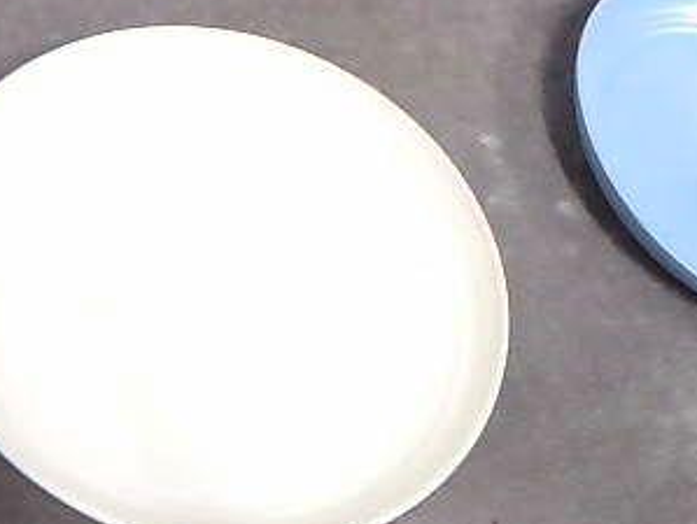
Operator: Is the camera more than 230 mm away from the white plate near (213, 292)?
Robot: Yes.
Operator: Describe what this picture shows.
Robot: A white plate and part of a blue plate or similar dish rest on a dull grey surface, both cut off by the edges of the picture.
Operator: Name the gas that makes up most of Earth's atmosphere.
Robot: Nitrogen
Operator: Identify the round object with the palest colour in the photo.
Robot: It looks like a plain white plate.
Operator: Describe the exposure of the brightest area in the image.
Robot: Overexposed, with little detail visible
